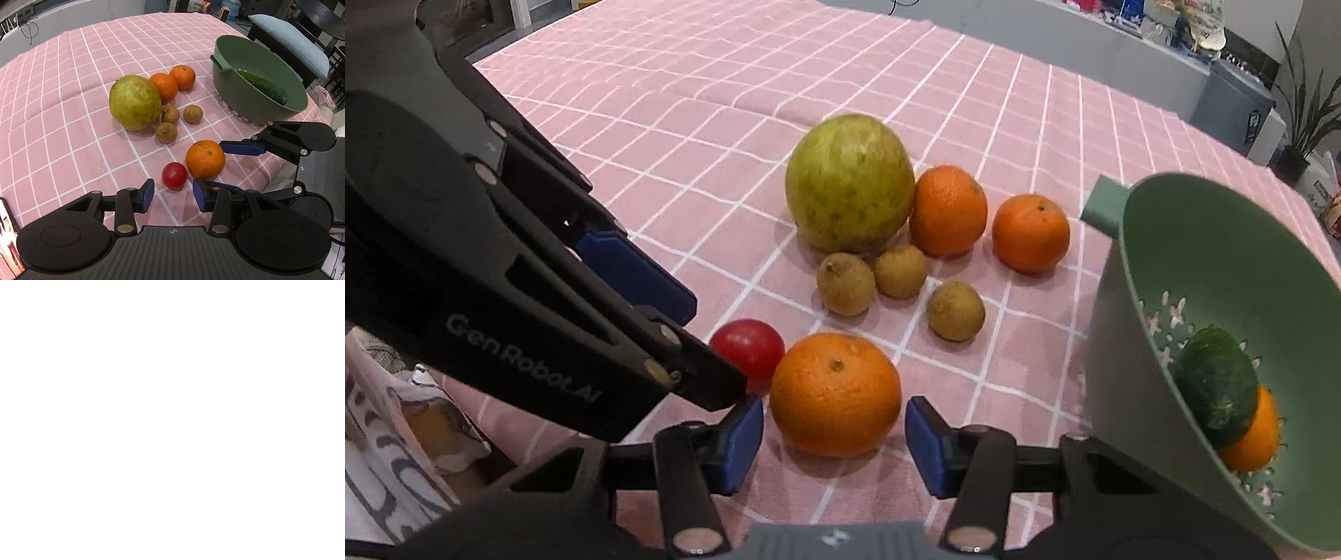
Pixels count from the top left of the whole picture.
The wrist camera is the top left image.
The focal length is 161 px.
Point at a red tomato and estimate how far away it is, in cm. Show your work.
Position in the image: (174, 175)
Edges: (168, 188), (180, 163)
Size in pixels = sqrt((180 - 168)^2 + (188 - 163)^2) = 28 px
True size: about 3.1 cm
Depth = focal length * true size / size in pixels = 161 * 3.1 / 28 = 17.8 cm
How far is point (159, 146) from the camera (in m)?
0.207
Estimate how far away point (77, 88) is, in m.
0.228
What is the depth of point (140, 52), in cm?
29.7
